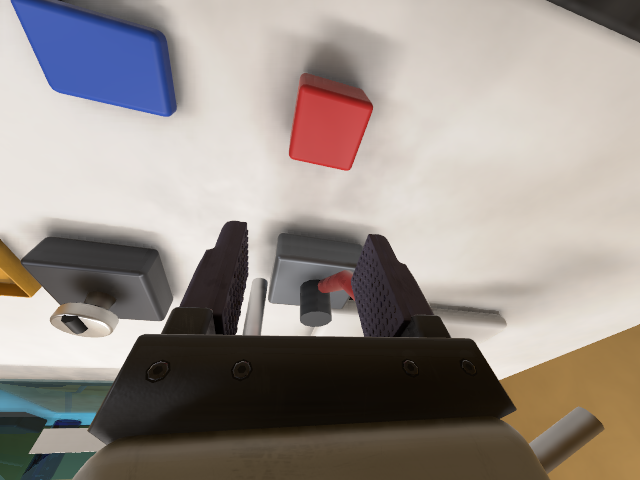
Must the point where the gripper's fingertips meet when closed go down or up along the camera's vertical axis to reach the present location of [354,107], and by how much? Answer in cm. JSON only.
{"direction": "up", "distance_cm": 11.1}

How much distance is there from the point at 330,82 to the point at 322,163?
66 mm

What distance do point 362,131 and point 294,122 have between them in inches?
2.22

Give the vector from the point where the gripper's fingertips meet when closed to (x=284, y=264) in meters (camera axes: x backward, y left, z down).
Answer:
(-0.181, 0.039, 0.024)

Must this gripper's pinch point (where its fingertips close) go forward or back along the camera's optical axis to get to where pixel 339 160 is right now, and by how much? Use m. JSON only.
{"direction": "forward", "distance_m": 0.083}

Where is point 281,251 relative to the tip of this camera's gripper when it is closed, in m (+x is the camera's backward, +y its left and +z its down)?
(-0.177, 0.042, 0.007)

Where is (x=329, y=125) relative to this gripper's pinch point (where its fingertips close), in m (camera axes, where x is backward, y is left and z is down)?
(-0.061, -0.016, -0.101)

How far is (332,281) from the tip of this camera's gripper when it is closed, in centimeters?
11.3

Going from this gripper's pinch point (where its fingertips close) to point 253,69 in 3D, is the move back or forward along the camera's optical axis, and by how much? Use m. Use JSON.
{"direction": "forward", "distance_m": 0.074}

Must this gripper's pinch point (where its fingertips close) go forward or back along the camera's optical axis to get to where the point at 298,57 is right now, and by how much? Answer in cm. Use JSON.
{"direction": "forward", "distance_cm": 6.9}

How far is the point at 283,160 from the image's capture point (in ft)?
0.865

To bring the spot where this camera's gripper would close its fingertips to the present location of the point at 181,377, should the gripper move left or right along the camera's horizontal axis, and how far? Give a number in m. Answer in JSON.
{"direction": "left", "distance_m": 0.022}

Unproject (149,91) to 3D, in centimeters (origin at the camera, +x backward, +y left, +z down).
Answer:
(-19.4, 13.9, -12.1)

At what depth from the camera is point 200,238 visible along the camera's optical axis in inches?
13.40

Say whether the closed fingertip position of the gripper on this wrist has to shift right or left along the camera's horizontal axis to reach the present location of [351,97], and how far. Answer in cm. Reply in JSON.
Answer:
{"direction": "right", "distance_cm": 3.2}

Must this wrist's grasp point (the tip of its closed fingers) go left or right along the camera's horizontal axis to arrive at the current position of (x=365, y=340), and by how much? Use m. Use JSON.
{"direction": "right", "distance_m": 0.021}

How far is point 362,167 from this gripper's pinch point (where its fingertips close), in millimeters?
180

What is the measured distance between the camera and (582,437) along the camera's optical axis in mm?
372

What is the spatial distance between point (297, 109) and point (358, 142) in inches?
2.24

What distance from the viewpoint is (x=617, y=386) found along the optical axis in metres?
1.860
